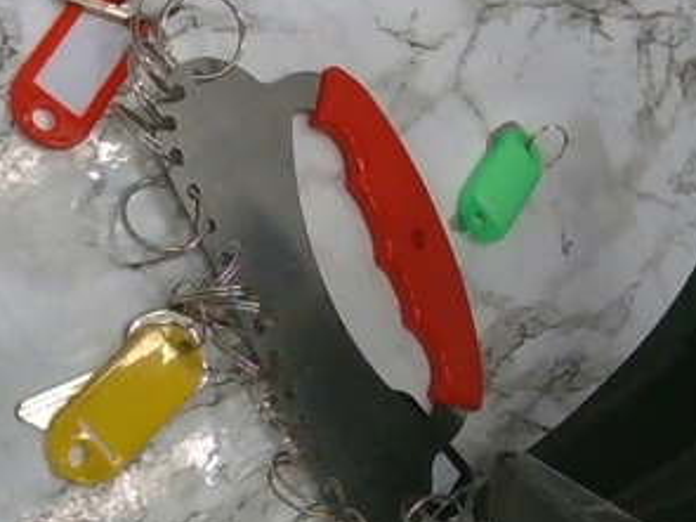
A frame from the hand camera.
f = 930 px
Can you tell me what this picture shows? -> It shows a flat metal key holder with a red grip and many rings along its edge, lying on a marbled surface with red, yellow and green plastic tags around it.
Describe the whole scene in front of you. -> A grey metal plate with a red, finger-grooved handle lies on a white and grey marbled surface, with metal rings hooked through holes along its left edge. A red tag and a yellow tag are on the left, and a green tag with its own ring lies apart on the right. Something dark fills the lower right corner.
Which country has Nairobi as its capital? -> Nairobi is the capital of Kenya.
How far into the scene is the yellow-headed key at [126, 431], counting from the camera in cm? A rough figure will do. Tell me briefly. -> Measured from the camera, the yellow-headed key at [126, 431] is 22 cm away.
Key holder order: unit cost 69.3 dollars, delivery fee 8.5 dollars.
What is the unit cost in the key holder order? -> 69.3 dollars
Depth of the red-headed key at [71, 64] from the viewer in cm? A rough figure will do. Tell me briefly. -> The camera is separated from the red-headed key at [71, 64] by 23 cm.
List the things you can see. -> Metal plate with red handle, metal rings, red tag, yellow tag, green tag, key, marbled surface
